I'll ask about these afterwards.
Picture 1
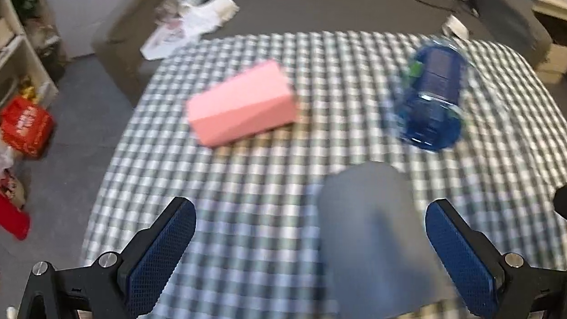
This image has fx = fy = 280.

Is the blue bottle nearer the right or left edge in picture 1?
right
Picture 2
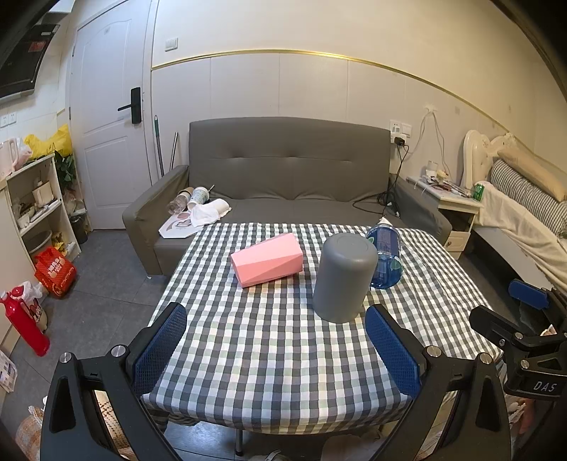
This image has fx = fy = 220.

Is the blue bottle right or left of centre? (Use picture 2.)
right
